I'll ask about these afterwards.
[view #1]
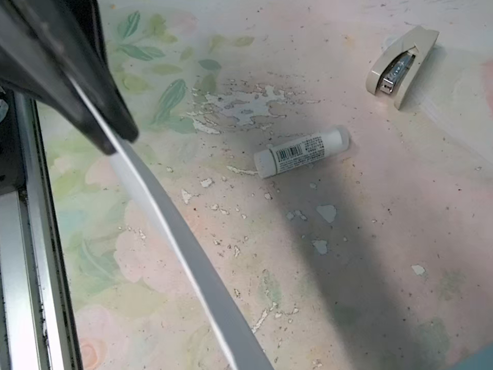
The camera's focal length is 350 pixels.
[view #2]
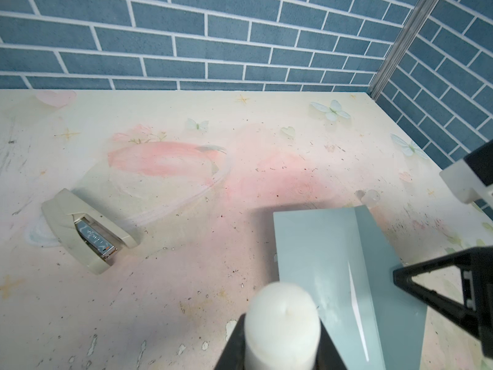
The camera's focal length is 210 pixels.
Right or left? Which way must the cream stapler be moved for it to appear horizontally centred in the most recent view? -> Right
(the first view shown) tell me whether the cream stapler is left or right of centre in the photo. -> Right
